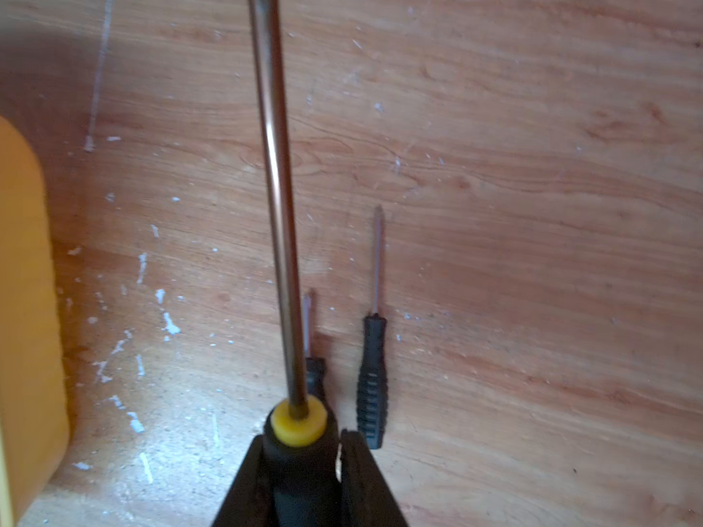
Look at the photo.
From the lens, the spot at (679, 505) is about 22.6 cm away.
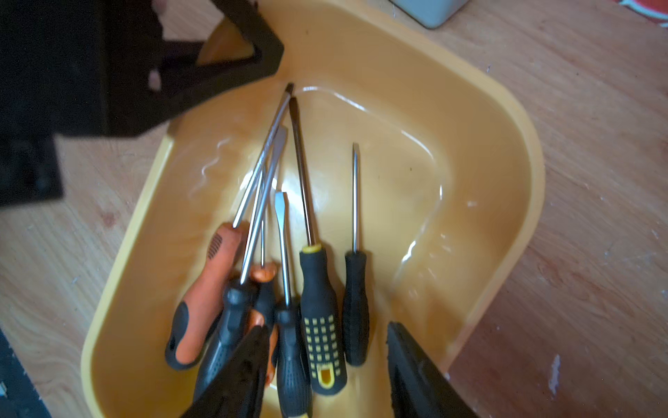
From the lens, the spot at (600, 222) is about 22.5 cm away.
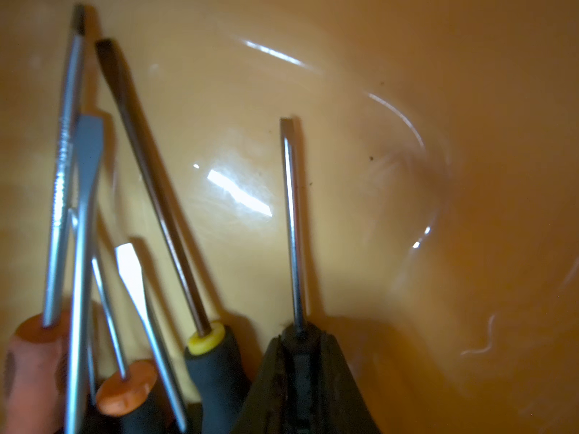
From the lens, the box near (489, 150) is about 6.6 cm away.
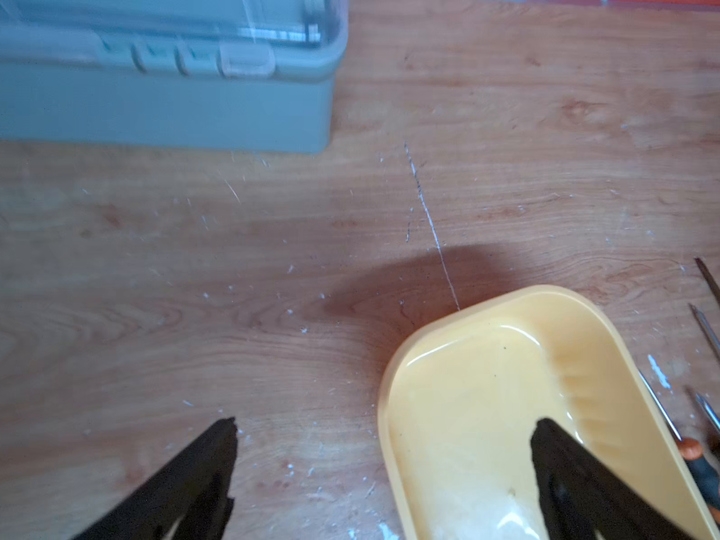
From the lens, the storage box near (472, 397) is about 22.9 cm away.
